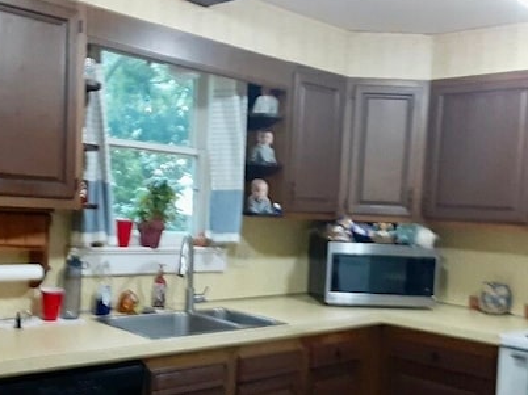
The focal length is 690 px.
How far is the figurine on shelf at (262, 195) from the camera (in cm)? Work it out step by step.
Edge pixels: (262, 178), (262, 215)
Real size ≈ 18.0 cm
Apparent size = 215 - 178 = 37 px
Distance = focal length * real size / apparent size = 690 * 18.0 / 37 = 335.7 cm
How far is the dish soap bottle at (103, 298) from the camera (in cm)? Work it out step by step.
Edge pixels: (102, 282), (101, 316)
Real size ≈ 14.3 cm
Apparent size = sqrt((102 - 101)^2 + (316 - 282)^2) = 34 px
Distance = focal length * real size / apparent size = 690 * 14.3 / 34 = 290.2 cm
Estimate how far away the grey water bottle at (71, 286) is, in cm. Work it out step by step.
Edge pixels: (74, 254), (70, 319)
Real size ≈ 26.5 cm
Apparent size = sqrt((74 - 70)^2 + (319 - 254)^2) = 65 px
Distance = focal length * real size / apparent size = 690 * 26.5 / 65 = 281.3 cm
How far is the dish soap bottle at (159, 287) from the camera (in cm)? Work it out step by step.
Edge pixels: (160, 265), (158, 309)
Real size ≈ 20.1 cm
Apparent size = sqrt((160 - 158)^2 + (309 - 265)^2) = 44 px
Distance = focal length * real size / apparent size = 690 * 20.1 / 44 = 315.2 cm
